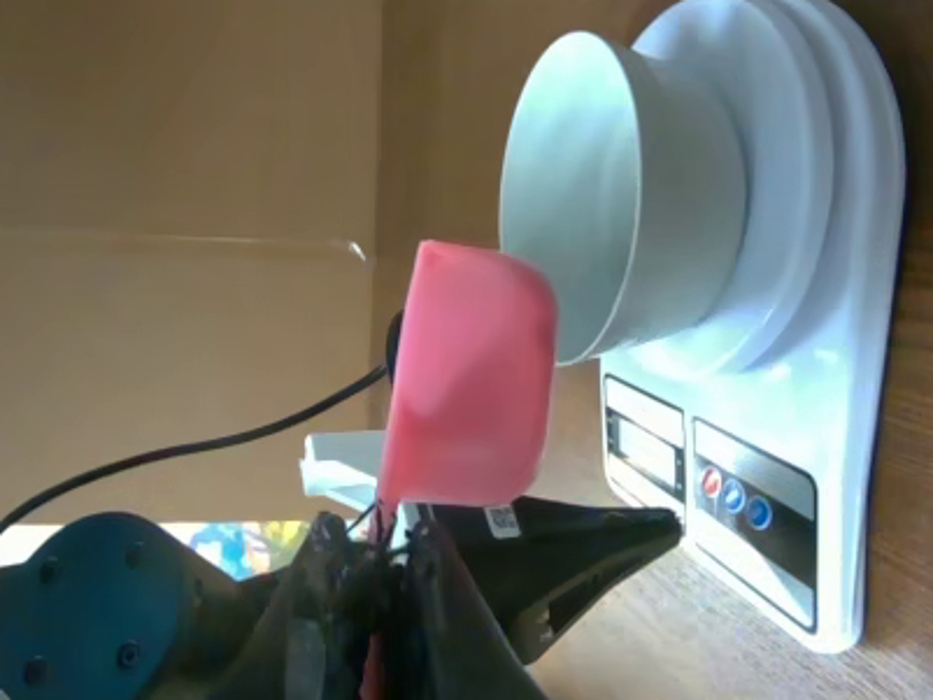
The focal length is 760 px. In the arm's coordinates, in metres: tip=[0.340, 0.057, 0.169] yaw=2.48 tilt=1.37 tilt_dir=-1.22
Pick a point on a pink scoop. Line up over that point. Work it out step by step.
Pink scoop: pixel (475, 361)
Where the gripper would land: right of the picture
Offset right in the picture ≈ -0.003 m
Offset up in the picture ≈ 0.025 m
Picture right, in the arm's axes = (cos(yaw), sin(yaw)) = (cos(2.48), sin(2.48)) = (-0.789, 0.614)
Picture up, in the arm's axes = (-sin(yaw), cos(yaw)) = (-0.614, -0.789)
Move = offset right × picture right + offset up × picture up = -0.003 × (-0.789, 0.614) + 0.025 × (-0.614, -0.789) = (-0.013, -0.022) m
Goal = tip + move = (0.340, 0.057) + (-0.013, -0.022) = (0.327, 0.035) m
Distance to move = √((-0.013)² + (-0.022)²) = 0.026 m
Lined up to begin with (within 0.02 m)? 0.026 ≥ 0.02, so no
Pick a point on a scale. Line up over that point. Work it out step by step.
Scale: pixel (738, 398)
Where the gripper would land: right of the picture
Offset right in the picture ≈ -0.143 m
Offset up in the picture ≈ 0.014 m
Picture right, in the arm's axes = (cos(yaw), sin(yaw)) = (cos(2.48), sin(2.48)) = (-0.789, 0.614)
Picture up, in the arm's axes = (-sin(yaw), cos(yaw)) = (-0.614, -0.789)
Move = offset right × picture right + offset up × picture up = -0.143 × (-0.789, 0.614) + 0.014 × (-0.614, -0.789) = (0.104, -0.099) m
Goal = tip + move = (0.340, 0.057) + (0.104, -0.099) = (0.444, -0.042) m
Distance to move = √(0.104² + (-0.099)²) = 0.144 m
Lined up to begin with (within 0.02 m)? 0.144 ≥ 0.02, so no
